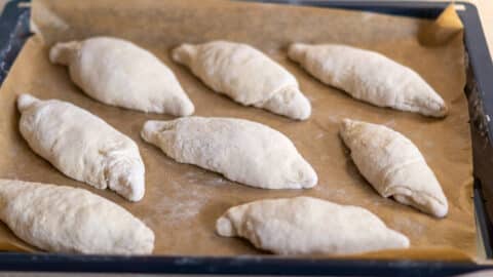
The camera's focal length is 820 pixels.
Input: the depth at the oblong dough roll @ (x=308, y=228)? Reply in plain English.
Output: Along the camera's viewing axis, the oblong dough roll @ (x=308, y=228) is 62.5cm out.
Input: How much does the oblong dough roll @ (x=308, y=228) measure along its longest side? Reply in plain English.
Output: At its longest, the oblong dough roll @ (x=308, y=228) measures roughly 14.5cm.
